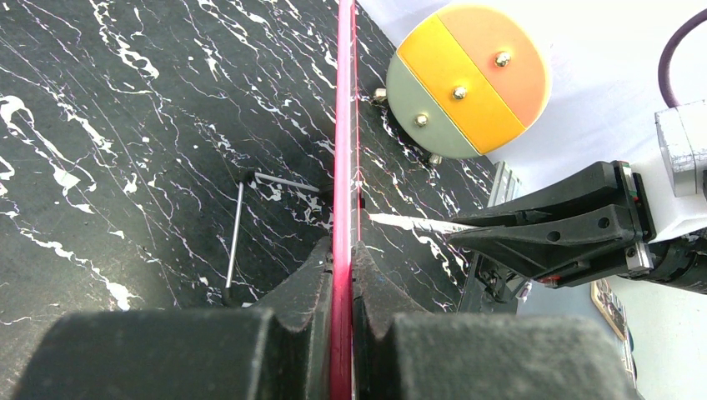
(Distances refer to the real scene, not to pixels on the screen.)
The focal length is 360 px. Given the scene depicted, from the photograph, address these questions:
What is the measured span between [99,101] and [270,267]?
0.765 ft

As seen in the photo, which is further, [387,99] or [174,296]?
[387,99]

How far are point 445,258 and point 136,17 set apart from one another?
0.53 m

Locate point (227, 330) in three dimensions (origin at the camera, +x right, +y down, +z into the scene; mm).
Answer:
(-11, 11, 32)

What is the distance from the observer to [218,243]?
14.18 inches

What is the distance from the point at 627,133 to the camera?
731 millimetres

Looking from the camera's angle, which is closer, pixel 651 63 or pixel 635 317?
pixel 651 63

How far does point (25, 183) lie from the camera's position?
28.2 cm

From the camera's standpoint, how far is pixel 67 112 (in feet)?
1.05

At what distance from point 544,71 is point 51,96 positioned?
57.5 centimetres

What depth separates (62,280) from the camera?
272mm

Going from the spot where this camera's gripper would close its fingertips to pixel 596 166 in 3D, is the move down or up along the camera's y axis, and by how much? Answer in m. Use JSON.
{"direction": "up", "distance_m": 0.044}

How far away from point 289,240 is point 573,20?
26.17 inches

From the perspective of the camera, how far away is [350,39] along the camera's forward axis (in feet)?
0.56

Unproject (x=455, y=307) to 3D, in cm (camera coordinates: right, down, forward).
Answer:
(16.6, 15.7, 54.7)

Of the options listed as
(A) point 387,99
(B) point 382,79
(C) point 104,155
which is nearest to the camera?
(C) point 104,155

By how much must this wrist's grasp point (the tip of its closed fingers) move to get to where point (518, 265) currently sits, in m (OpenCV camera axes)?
(0.144, 0.033, 0.146)

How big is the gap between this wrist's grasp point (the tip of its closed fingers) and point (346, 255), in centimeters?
3.2

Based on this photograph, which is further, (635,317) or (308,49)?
(635,317)

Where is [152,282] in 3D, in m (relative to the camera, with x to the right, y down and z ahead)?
(-0.167, 0.068, 0.309)

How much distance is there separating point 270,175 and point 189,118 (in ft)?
0.35

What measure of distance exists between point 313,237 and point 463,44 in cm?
34.9

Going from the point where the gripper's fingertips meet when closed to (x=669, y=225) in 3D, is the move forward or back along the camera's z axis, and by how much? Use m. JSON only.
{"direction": "forward", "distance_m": 0.063}

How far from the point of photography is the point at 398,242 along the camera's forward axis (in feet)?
1.73

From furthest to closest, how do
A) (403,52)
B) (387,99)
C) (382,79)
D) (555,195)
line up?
1. (382,79)
2. (387,99)
3. (403,52)
4. (555,195)

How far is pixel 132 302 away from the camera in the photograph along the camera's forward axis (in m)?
0.29

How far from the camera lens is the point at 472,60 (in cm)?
52.1
